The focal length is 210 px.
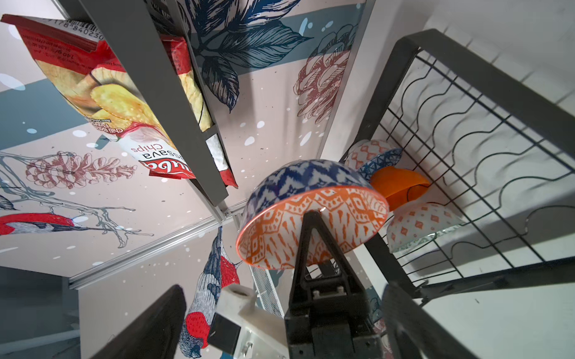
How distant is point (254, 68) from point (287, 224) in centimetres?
33.3

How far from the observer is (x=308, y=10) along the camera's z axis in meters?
0.369

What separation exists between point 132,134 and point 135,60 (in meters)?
0.148

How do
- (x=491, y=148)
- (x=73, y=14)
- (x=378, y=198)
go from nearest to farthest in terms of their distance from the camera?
(x=378, y=198), (x=73, y=14), (x=491, y=148)

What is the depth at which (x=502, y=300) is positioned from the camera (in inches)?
13.33

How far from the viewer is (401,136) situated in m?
0.373

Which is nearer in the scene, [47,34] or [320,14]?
[47,34]

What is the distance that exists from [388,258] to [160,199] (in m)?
0.640

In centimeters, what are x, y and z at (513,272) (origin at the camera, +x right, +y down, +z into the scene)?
(28.3, 10.9, 26.9)

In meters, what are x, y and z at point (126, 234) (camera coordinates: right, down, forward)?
(-0.517, 0.164, 0.664)

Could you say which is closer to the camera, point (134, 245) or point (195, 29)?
point (195, 29)

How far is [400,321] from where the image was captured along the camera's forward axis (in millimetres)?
82

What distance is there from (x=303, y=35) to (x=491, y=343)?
632 mm

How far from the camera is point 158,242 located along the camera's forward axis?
0.779 meters

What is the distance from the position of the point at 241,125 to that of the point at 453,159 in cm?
43.1

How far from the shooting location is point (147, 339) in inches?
2.72

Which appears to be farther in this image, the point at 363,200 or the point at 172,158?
the point at 172,158

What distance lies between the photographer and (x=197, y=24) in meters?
0.314

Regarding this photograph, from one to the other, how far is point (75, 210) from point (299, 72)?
621 mm

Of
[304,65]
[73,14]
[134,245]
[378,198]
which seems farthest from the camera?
[134,245]

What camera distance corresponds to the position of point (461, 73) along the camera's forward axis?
221 mm

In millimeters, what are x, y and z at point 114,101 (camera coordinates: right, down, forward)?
(-194, -82, 229)

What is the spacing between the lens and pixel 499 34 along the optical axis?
233 mm
